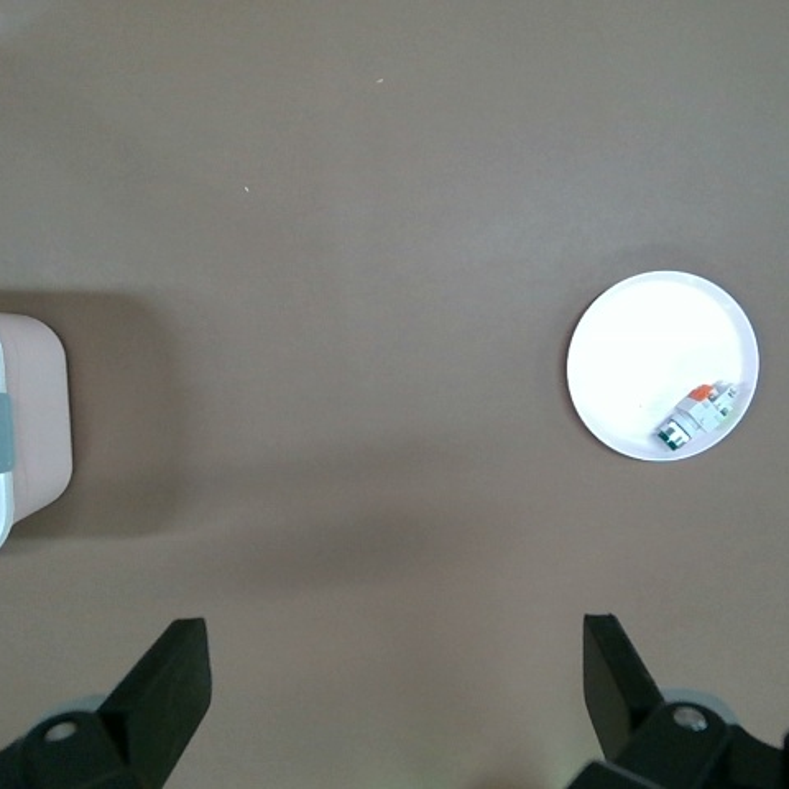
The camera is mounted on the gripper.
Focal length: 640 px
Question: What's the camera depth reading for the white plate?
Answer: 24.6 inches

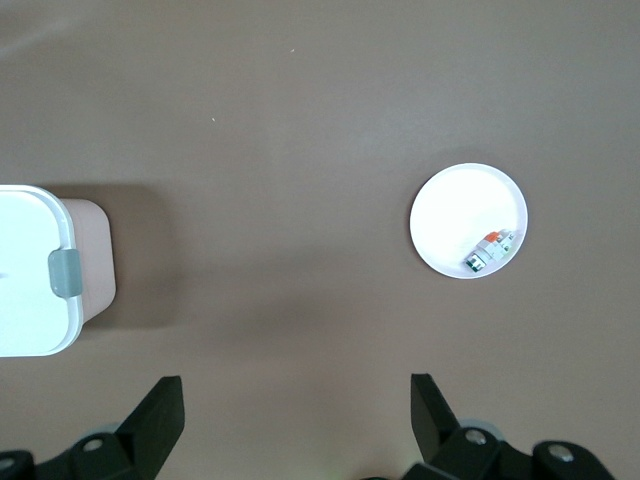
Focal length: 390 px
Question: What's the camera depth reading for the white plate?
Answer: 24.5 inches

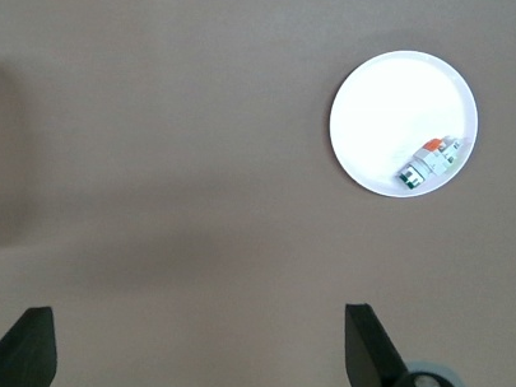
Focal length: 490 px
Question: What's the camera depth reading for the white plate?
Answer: 24.7 inches

